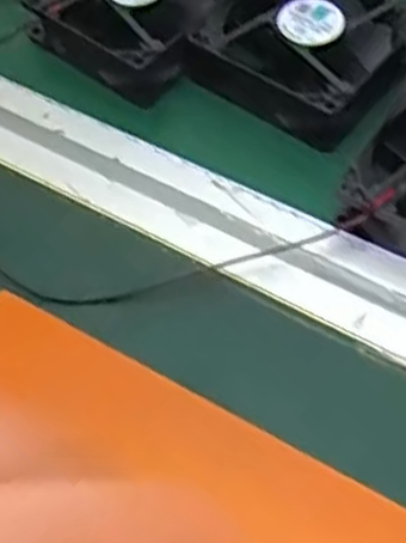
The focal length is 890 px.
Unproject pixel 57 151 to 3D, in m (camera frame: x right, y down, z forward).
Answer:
(-0.066, -0.054, 0.405)

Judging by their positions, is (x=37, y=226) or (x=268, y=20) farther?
(x=268, y=20)

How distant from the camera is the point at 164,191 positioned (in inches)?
15.09

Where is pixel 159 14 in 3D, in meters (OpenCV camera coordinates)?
(-0.021, -0.119, 0.423)

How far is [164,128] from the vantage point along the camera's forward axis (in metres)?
0.441

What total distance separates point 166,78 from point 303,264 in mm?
122

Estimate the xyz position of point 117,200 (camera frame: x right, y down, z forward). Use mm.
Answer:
(-37, -31, 388)

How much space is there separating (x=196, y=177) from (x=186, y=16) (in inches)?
3.25

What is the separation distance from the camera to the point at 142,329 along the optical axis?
0.350 metres

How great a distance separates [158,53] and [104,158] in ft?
0.171

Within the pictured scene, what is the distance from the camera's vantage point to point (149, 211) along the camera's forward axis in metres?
0.382

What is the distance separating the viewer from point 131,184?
390 mm

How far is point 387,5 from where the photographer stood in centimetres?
41.3

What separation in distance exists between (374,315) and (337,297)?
1.6cm

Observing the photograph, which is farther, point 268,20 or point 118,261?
point 268,20

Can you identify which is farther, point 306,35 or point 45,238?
point 306,35

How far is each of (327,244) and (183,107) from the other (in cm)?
11.5

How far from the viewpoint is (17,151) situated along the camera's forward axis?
404 mm

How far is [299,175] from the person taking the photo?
18.58 inches

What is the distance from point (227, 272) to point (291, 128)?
0.080 metres

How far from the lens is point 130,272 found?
0.354 metres
